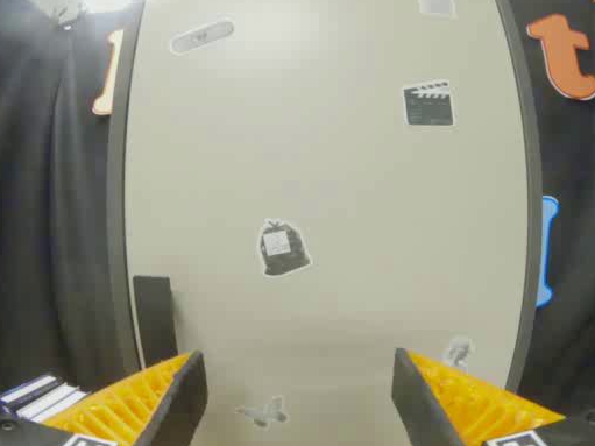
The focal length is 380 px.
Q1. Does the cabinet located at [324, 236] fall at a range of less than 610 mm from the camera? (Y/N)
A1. Y

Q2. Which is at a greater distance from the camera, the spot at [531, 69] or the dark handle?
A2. spot at [531, 69]

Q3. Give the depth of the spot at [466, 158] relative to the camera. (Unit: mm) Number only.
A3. 278

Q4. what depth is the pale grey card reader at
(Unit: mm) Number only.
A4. Not found

